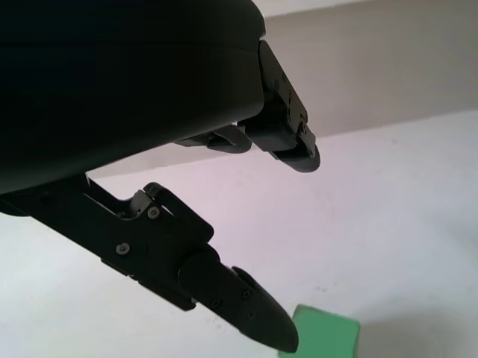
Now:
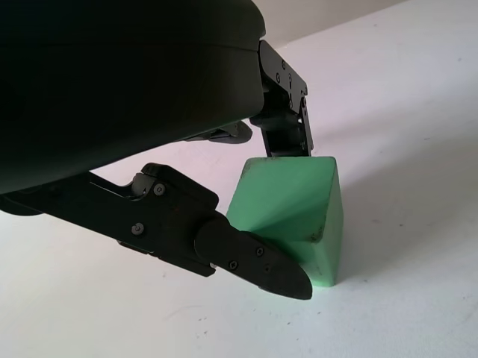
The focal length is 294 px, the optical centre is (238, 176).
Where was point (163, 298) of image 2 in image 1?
out of view
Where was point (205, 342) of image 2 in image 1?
out of view
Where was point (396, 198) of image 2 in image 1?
[385, 337]
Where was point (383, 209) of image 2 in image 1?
[376, 345]
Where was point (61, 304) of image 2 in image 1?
out of view
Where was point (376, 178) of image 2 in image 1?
[371, 314]
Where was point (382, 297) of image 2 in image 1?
out of view
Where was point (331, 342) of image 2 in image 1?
out of view
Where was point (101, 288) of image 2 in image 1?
out of view
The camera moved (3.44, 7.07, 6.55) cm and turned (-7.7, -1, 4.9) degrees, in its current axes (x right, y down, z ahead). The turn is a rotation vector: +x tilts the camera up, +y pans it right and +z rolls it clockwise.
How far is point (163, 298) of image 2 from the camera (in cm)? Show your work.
Same point in image 1: out of view, so can't triangulate
Depth ≈ 17.6 cm
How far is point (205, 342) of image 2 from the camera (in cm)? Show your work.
Same point in image 1: out of view, so can't triangulate
Depth ≈ 15.0 cm
